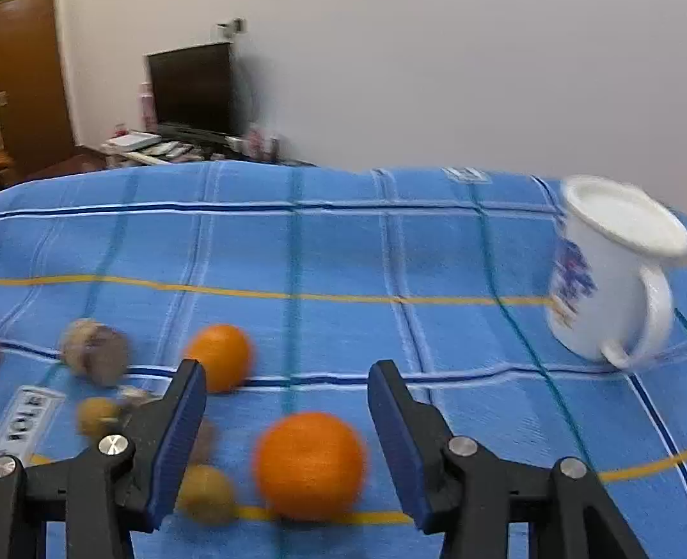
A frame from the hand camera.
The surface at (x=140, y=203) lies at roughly 0.310m from the camera.
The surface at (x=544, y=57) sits 0.880m from the camera.
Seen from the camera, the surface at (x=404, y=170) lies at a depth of 0.322m.
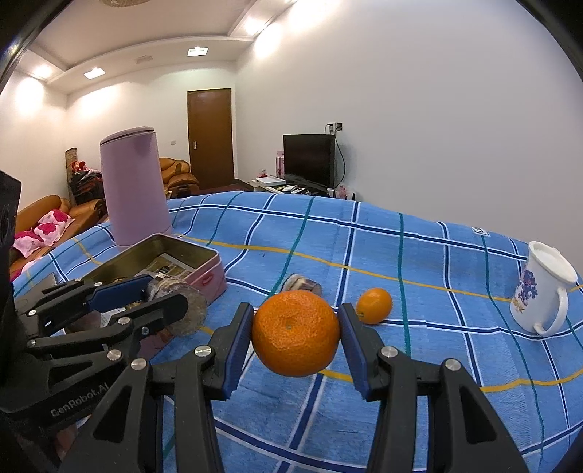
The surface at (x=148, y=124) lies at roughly 2.958m from the camera.
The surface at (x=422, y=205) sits 1.196m from the camera.
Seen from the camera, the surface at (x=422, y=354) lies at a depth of 0.168m.
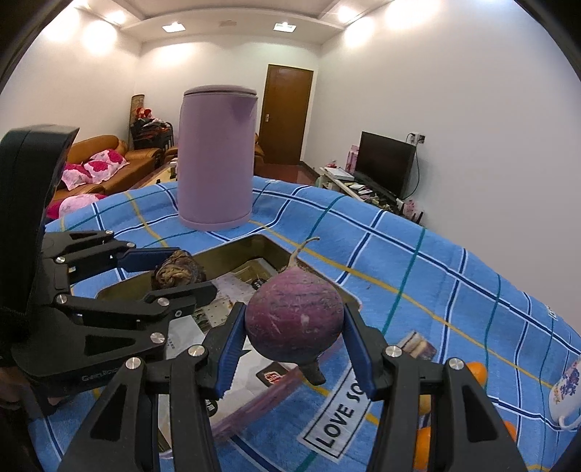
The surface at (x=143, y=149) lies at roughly 2.891m from the camera.
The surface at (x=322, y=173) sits 2.355m from the camera.
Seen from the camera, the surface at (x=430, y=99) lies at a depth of 1.175m.
